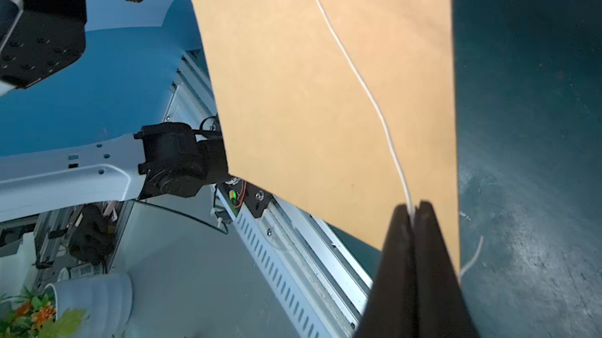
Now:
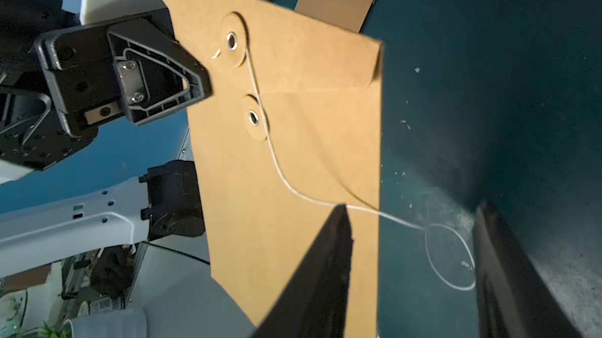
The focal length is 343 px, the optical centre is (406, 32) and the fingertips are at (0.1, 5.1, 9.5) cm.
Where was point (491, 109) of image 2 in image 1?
[490, 71]
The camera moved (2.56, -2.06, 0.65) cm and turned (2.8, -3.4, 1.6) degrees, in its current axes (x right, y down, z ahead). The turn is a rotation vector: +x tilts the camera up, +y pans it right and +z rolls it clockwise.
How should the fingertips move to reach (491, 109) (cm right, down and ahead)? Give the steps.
Match in image 1: (490, 71)
Lens distortion: small
With the camera's turn undone = (490, 71) rotated by (-2.8, 3.4, -1.6) degrees = (514, 86)
Disparity in x = 514 − 491 = 23 px
Pixels from centre = 514 − 406 = 108 px
Depth = (focal length × move right − pixels from centre × move ahead) / disparity = (343 × 2.56 − 108 × 0.65) / 23 = (878.08 − 70.2) / 23 = 807.88 / 23 = 35.1 cm
Right of the camera ≈ 8.8 cm
Down from the camera ≈ 7.3 cm
Offset = (right, down, depth) − fingertips = (8.8, 7.3, 35.1) − (0.1, 5.1, 9.5) = (8.7, 2.2, 25.6) cm
If I closed now, would that point be between the fingertips? no
